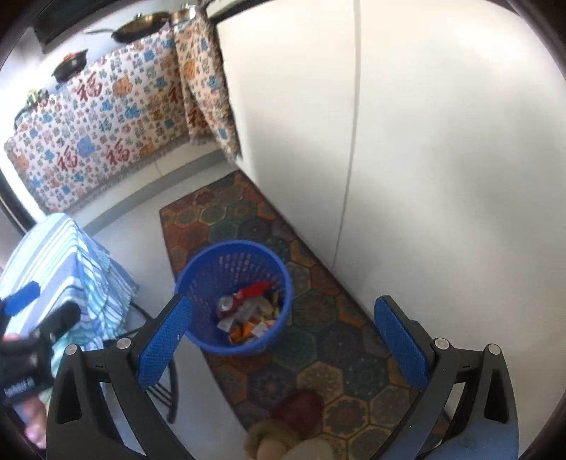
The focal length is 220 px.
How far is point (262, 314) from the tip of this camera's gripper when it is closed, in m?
0.492

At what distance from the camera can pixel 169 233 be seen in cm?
88.2

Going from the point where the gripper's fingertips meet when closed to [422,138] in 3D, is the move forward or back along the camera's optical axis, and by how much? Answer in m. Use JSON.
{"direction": "forward", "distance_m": 0.064}

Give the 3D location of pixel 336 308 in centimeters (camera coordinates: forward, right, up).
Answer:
(63.3, 17.2, -22.6)

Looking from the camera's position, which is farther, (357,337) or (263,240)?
(263,240)

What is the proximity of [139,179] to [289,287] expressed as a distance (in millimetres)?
969

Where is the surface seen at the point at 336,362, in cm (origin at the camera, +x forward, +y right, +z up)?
(53.5, 16.1, -36.1)

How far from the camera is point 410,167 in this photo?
0.231 meters

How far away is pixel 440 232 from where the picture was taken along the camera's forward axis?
232 millimetres

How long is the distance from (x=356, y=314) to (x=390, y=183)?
47.0 cm

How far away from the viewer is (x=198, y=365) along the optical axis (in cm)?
55.7

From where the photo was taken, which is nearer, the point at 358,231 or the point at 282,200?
the point at 358,231

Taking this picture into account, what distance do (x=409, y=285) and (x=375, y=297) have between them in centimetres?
13.7

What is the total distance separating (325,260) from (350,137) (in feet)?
1.382

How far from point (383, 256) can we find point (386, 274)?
42 mm

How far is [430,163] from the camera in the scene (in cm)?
20.1

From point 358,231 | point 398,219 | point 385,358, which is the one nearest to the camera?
point 398,219

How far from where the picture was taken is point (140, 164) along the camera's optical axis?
2.826 feet

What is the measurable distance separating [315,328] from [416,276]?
1.246ft

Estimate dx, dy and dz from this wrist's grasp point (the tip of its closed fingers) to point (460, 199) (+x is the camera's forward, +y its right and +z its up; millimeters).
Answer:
(55, 204, 77)

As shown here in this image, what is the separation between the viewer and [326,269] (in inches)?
28.28

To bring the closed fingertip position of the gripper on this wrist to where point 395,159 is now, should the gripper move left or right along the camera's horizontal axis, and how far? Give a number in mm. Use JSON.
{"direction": "right", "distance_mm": 149}

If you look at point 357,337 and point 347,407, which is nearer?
point 347,407

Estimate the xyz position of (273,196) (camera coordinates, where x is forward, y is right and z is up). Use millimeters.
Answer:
(744, -23, 133)

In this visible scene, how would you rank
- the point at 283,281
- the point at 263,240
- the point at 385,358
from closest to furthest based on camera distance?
the point at 283,281, the point at 385,358, the point at 263,240

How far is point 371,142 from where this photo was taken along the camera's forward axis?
26.7 centimetres

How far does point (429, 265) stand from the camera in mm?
272
